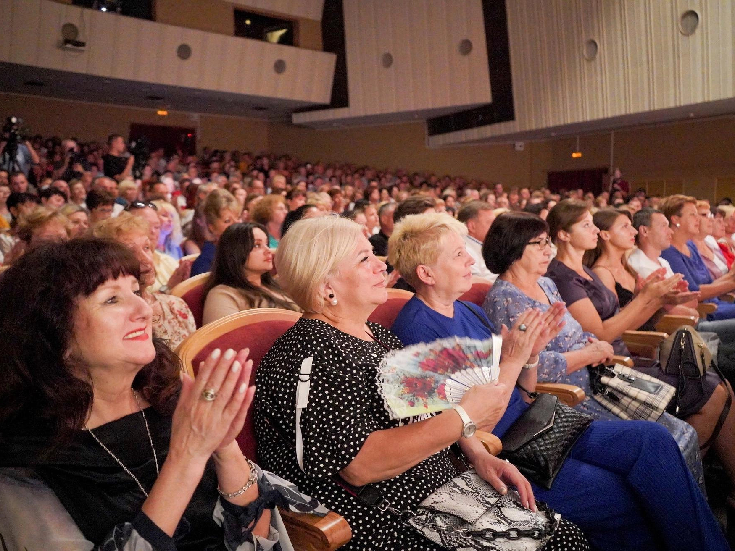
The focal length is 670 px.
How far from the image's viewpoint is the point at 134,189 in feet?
20.5

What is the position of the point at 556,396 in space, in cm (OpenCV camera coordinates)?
(58, 37, 207)

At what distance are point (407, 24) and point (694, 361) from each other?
1198cm

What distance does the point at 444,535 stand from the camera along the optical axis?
4.64ft

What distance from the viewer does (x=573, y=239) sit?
2.97 metres

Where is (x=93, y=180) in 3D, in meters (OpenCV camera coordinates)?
(-3.04, -1.05, 7.44)

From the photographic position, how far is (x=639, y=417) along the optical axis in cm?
230

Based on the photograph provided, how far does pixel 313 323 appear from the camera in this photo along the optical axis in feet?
5.07

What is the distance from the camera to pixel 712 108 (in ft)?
37.2

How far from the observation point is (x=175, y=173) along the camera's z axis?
10938 mm

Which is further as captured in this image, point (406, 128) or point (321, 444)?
point (406, 128)

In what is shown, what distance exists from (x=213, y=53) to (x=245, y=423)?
12577mm

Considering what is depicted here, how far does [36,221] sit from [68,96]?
11.5 m

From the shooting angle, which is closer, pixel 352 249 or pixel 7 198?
pixel 352 249

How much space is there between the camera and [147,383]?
130cm

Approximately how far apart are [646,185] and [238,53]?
9.25 m

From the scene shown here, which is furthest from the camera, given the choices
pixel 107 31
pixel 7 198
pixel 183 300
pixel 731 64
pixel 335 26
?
pixel 335 26

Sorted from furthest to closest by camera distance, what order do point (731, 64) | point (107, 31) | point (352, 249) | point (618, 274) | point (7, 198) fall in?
point (107, 31), point (731, 64), point (7, 198), point (618, 274), point (352, 249)

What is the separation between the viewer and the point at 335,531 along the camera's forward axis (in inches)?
51.5

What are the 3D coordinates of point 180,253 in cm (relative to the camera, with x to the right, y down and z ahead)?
(-150, -17, 535)

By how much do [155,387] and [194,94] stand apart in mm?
13151

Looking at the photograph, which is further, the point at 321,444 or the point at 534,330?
the point at 534,330

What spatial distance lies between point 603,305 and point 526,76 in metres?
10.4
